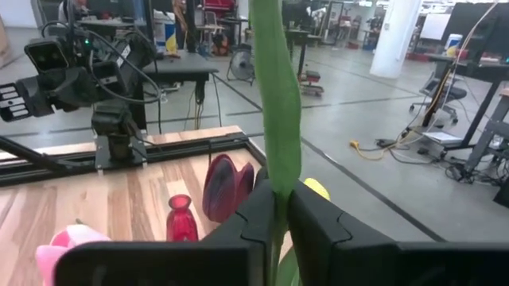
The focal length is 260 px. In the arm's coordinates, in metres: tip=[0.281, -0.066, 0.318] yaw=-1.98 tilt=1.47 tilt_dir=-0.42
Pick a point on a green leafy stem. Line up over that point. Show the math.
Green leafy stem: pixel (277, 184)
Where the gripper would land: (280, 188)
Error right in the image ≈ -0.003 m
Error up in the image ≈ -0.009 m
Image right, in the arm's axes = (cos(yaw), sin(yaw)) = (cos(-1.98), sin(-1.98)) = (-0.398, -0.917)
Image up, in the arm's axes = (-sin(yaw), cos(yaw)) = (0.917, -0.398)
Move = error right × image right + error up × image up = -0.003 × (-0.398, -0.917) + (-0.009) × (0.917, -0.398) = (-0.007, 0.006) m
New position = tip + move = (0.281, -0.066) + (-0.007, 0.006) = (0.274, -0.060) m
Length of the move = √((-0.007)² + 0.006²) = 0.009 m
Lined up already (within 0.02 m)? 0.009 < 0.02, so yes
